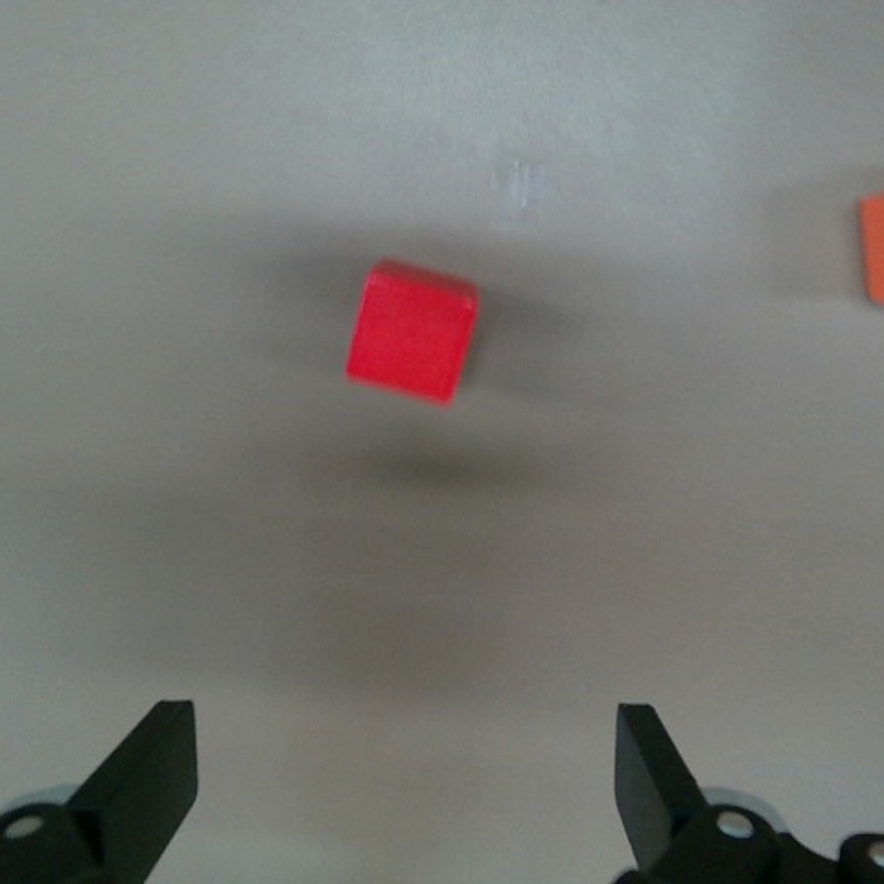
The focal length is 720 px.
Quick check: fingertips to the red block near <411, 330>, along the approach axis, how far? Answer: Roughly 17.4 centimeters
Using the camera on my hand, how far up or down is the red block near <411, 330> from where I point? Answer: 10.2 centimeters up
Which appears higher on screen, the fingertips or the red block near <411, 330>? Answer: The red block near <411, 330>
